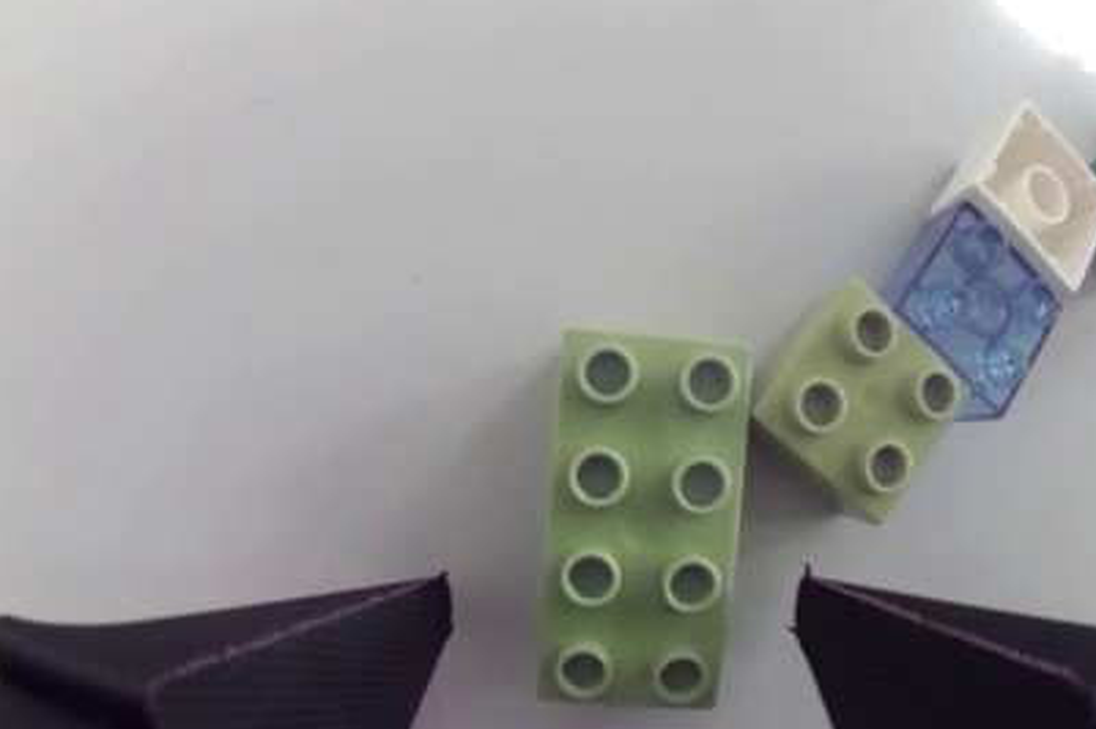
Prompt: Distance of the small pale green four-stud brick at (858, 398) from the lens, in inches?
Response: 3.9 in

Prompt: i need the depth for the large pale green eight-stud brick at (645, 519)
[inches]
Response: 3.8 in

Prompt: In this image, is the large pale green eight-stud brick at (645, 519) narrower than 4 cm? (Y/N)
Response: Y

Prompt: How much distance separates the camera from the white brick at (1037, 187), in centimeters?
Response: 10.2 cm

